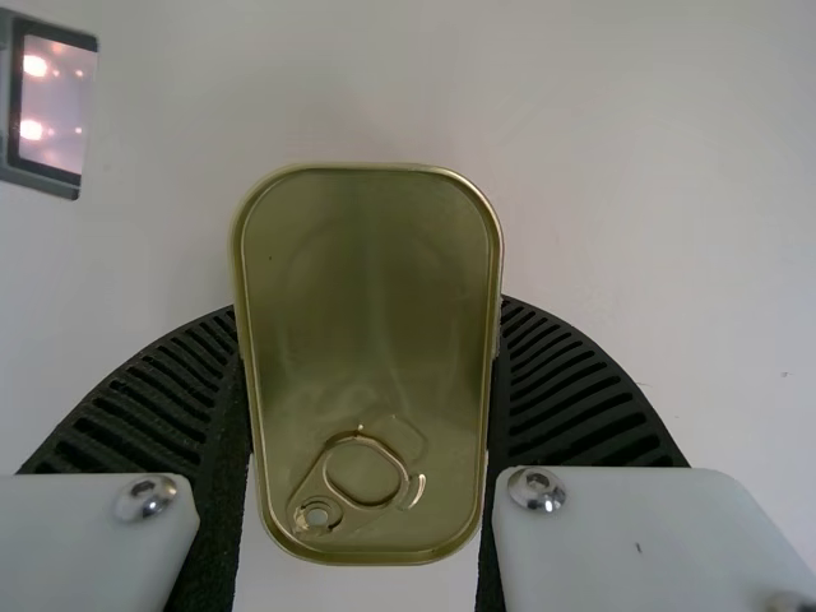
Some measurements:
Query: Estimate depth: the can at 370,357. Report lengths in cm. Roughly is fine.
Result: 11
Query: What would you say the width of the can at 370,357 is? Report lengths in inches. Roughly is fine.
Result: 2
